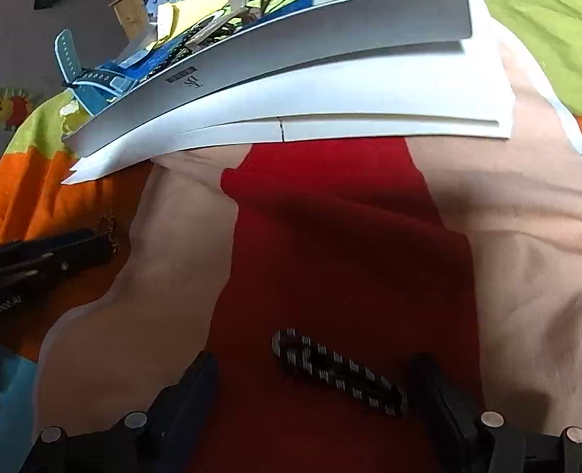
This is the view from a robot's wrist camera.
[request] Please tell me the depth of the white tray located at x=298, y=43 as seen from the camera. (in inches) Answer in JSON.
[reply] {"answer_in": 6}
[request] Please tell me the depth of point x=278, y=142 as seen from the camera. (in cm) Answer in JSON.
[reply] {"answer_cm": 17}
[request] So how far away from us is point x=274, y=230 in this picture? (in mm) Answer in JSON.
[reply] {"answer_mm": 146}
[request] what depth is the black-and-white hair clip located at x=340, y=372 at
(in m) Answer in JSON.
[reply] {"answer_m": 0.11}
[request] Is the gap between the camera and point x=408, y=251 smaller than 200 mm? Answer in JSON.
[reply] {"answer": true}
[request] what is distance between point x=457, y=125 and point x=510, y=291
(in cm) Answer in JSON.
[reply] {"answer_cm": 9}
